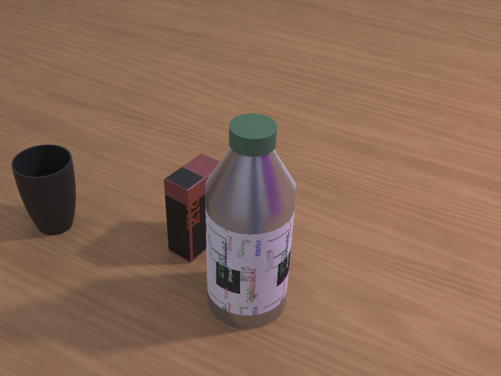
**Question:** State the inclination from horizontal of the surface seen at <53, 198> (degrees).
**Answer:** approx. 86°

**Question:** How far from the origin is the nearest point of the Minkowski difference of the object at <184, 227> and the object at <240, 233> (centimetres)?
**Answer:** approx. 2.8 cm

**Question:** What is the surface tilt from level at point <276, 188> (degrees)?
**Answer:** approx. 61°

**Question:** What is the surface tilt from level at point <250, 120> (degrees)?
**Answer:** approx. 0°

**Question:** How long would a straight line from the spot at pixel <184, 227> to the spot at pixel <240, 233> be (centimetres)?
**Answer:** approx. 9.9 cm

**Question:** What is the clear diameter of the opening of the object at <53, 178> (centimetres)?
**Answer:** approx. 4.4 cm

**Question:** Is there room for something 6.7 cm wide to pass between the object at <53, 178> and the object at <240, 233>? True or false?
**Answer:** true

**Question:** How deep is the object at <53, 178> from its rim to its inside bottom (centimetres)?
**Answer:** approx. 6.6 cm

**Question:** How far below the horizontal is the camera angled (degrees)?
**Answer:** approx. 37°

